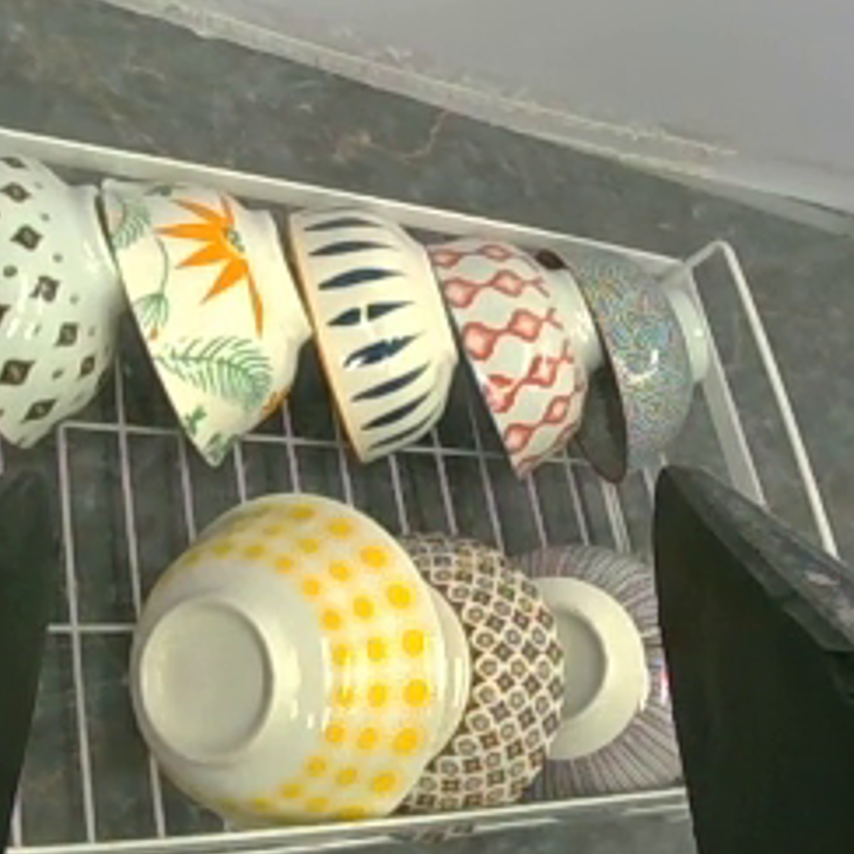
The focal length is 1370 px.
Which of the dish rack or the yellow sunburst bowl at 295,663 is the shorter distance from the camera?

yellow sunburst bowl

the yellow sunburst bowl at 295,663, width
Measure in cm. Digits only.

10.9

